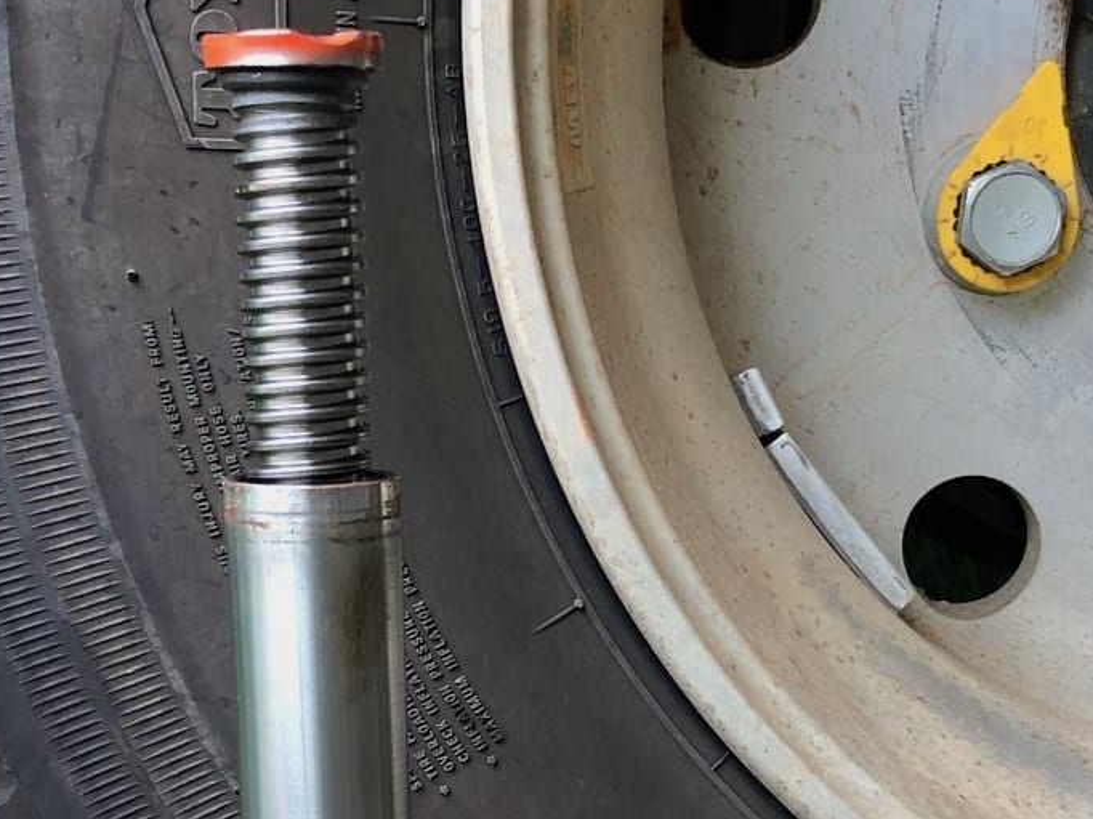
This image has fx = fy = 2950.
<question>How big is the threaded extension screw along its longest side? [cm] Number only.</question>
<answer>7.9</answer>
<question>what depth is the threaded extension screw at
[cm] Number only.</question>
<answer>52.2</answer>
